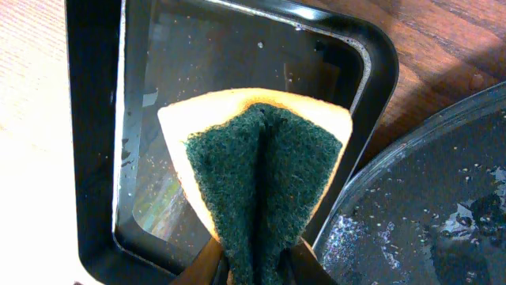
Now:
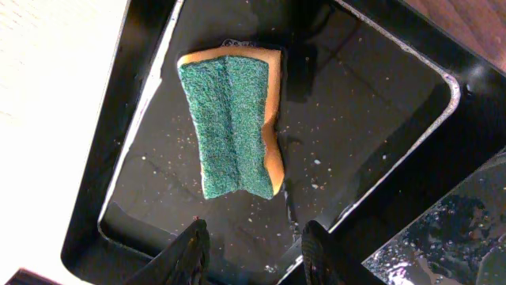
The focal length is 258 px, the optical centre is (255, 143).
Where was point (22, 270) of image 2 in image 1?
[77, 282]
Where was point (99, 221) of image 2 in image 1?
[113, 232]
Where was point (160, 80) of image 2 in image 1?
[123, 101]
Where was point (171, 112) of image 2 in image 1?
[136, 126]
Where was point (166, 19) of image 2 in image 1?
[114, 53]
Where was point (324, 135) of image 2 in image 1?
hidden
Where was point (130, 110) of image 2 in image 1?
[109, 129]
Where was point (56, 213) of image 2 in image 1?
hidden
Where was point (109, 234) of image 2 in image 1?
[124, 245]
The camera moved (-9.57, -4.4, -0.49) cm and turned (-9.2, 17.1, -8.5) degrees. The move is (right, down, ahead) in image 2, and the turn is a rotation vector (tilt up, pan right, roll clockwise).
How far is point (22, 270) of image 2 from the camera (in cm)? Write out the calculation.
In image 1: (77, 282)
Lens distortion: small
With the camera's turn undone = (77, 282) rotated by (9.2, -17.1, 8.5) degrees = (-72, 227)
Disparity in x = -72 - 22 = -94 px
Pixels from centre = -72 - 255 = -327 px
Depth = (focal length × move right - pixels from centre × move ahead) / disparity = (258 × (-9.57) - (-327) × (-0.49)) / (-94) = (-2469.06 - 160.23) / (-94) = -2629.29 / (-94) = 28.0 cm
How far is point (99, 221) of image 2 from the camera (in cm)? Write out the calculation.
In image 1: (113, 232)
Lens distortion: small
With the camera's turn undone = (113, 232) rotated by (9.2, -17.1, 8.5) degrees = (-14, 172)
Disparity in x = -14 - 99 = -113 px
Pixels from centre = -14 - 255 = -269 px
Depth = (focal length × move right - pixels from centre × move ahead) / disparity = (258 × (-9.57) - (-269) × (-0.49)) / (-113) = (-2469.06 - 131.81) / (-113) = -2600.87 / (-113) = 23.0 cm
